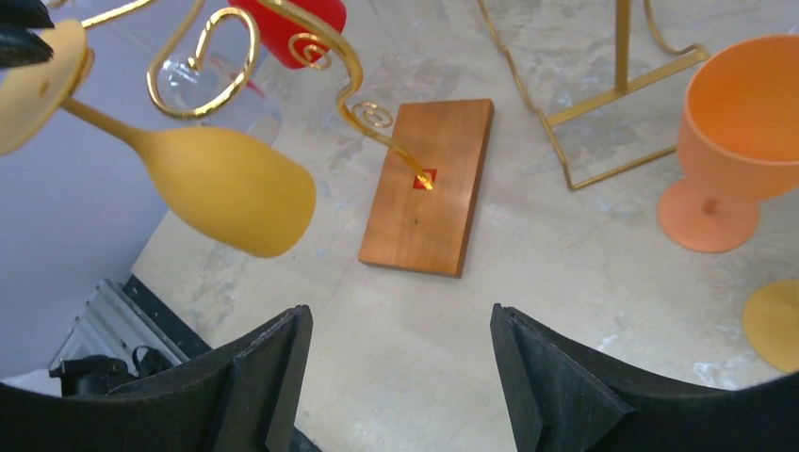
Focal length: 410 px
how far till the fingertips are even with the orange cup
(Unit: meters) Answer: 0.154 metres
Should the end effector go left or right so it's aligned with the orange cup? Answer: right
How far would the fingers have to move in a straight line to touch the gold rack at column 694, row 54 in meters? Answer: 0.388 metres
